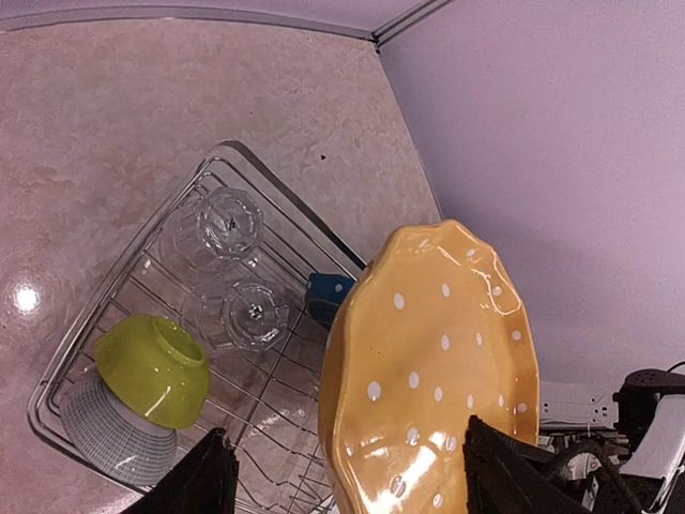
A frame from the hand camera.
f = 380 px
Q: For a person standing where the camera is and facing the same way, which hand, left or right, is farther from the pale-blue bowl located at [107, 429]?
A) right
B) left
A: A)
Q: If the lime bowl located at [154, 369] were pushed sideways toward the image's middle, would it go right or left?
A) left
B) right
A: B)
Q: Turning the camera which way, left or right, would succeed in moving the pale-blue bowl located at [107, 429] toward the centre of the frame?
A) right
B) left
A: B)
